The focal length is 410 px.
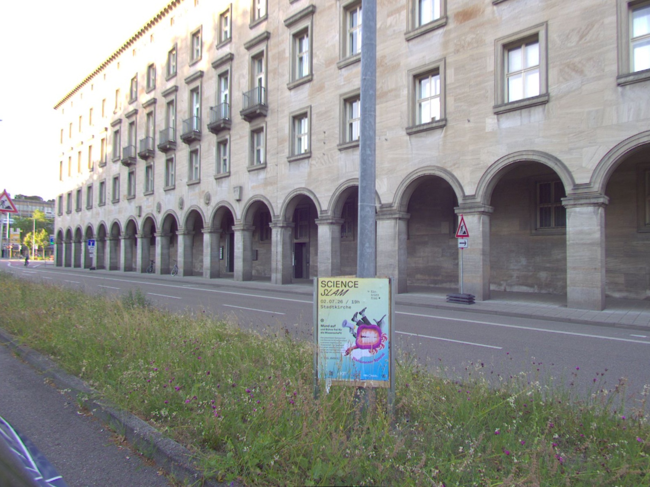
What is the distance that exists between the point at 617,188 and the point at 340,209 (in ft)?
36.8

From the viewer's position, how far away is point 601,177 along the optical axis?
38.2 ft

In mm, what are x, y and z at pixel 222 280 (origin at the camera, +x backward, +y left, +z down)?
(-26599, 6665, 2343)

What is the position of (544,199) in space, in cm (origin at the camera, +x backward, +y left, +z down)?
(-1594, -883, -171)

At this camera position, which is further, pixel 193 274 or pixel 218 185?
pixel 193 274

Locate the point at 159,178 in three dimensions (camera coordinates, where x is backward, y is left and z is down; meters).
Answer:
(-32.41, 13.00, -4.98)

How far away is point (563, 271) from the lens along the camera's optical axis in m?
15.3

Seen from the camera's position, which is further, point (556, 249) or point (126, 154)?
point (126, 154)

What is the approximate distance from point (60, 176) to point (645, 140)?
2325 inches

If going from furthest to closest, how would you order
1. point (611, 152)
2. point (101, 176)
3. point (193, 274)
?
point (101, 176)
point (193, 274)
point (611, 152)

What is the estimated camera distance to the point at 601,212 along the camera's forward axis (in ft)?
38.3

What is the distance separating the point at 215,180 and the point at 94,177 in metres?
23.7

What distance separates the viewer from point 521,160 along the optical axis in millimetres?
13265

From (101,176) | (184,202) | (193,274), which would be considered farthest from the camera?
(101,176)

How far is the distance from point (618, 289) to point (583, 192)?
459cm

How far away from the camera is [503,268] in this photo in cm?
1693

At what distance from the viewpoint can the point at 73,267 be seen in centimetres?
4723

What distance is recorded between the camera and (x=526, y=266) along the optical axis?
53.5ft

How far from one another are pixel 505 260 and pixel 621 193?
4728mm

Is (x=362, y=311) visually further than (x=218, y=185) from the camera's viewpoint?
No

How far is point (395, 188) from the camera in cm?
1678

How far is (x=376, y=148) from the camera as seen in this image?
3.55m

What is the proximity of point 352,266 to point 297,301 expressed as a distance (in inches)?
304
